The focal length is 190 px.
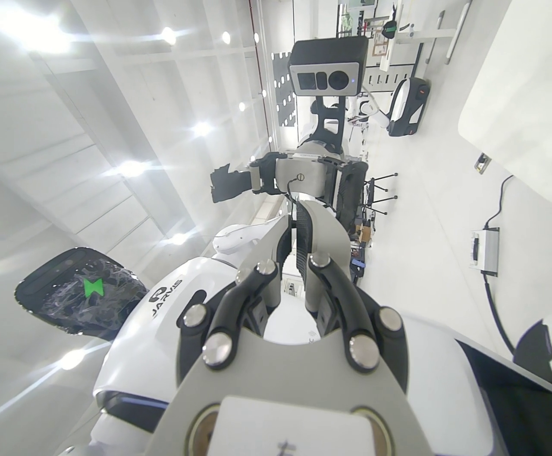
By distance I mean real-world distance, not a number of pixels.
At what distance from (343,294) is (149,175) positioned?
5.22m

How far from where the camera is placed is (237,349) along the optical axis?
0.198 feet

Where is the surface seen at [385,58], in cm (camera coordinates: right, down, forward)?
(108.8, -182.3, 225.6)

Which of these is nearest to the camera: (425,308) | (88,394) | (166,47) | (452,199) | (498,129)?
(498,129)

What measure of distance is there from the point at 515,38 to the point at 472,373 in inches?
22.79

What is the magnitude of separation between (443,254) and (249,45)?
7454 mm

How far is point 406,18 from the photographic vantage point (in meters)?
3.23

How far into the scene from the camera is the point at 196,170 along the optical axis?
5.02 meters

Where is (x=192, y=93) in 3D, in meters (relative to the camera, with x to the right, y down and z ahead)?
(-2.435, -2.925, 4.663)

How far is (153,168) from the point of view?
4213 mm

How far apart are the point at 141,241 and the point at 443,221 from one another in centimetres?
530.9

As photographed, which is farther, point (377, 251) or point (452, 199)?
point (377, 251)

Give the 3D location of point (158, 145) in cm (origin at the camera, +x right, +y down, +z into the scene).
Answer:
(-290.7, -147.0, 416.4)

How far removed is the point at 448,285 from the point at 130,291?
6.715 ft

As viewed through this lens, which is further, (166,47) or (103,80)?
(166,47)

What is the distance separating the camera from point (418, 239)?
218.5 cm

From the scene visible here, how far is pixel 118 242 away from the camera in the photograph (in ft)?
12.61

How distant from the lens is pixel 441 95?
2080 mm

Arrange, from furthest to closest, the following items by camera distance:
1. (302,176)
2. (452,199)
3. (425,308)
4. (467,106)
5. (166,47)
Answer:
(166,47) → (425,308) → (452,199) → (467,106) → (302,176)

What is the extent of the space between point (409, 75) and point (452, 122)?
1.70 m

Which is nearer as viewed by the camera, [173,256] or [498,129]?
[498,129]

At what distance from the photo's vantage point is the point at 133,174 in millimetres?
3913

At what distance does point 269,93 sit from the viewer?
6.85 m
